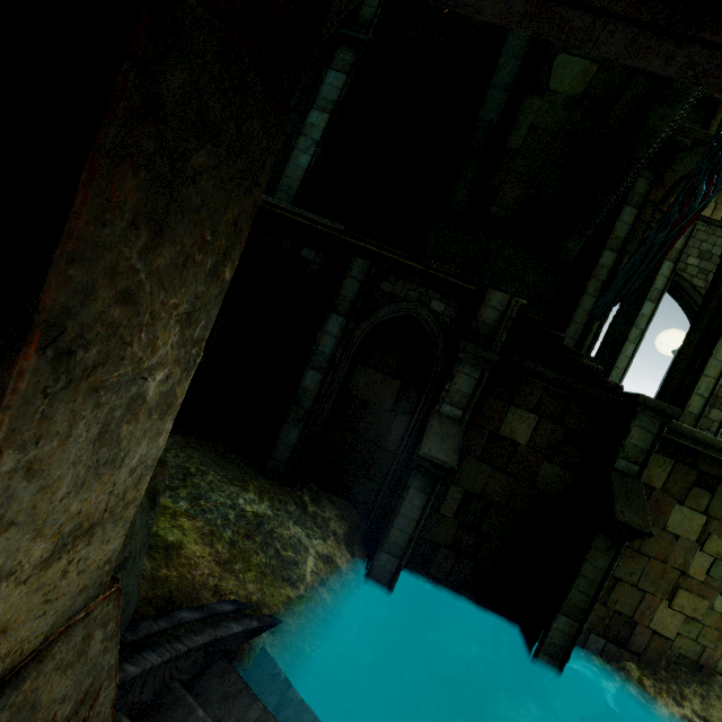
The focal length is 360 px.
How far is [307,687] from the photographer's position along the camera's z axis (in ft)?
15.3

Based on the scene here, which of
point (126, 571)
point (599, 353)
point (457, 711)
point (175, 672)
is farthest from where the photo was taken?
point (599, 353)

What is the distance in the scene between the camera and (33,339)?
698 mm

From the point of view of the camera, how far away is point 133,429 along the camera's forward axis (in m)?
1.10

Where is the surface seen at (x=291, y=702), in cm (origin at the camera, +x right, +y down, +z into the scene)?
(-81, 396, 419)

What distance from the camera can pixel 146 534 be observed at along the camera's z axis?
315 centimetres

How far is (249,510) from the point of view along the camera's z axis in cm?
653

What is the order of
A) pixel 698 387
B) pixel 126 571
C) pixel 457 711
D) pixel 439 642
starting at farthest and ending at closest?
1. pixel 698 387
2. pixel 439 642
3. pixel 457 711
4. pixel 126 571

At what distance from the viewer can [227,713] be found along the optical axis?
3.57 meters

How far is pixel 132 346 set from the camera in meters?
0.95

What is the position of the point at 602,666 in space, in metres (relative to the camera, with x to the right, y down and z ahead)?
(4.89, 6.17, 7.30)

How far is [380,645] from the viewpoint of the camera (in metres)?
5.95

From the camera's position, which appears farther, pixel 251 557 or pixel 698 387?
pixel 698 387

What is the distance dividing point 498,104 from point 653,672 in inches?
492

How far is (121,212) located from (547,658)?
9.14m

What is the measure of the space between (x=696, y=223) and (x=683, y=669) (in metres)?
13.2

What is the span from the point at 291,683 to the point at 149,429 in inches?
194

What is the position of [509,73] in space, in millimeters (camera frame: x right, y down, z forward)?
(3182, -6157, 7742)

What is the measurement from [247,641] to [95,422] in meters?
5.08

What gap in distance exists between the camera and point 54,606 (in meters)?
1.10

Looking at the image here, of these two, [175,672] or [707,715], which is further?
[707,715]

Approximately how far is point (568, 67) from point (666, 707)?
1267cm

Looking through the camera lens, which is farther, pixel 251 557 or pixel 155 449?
pixel 251 557
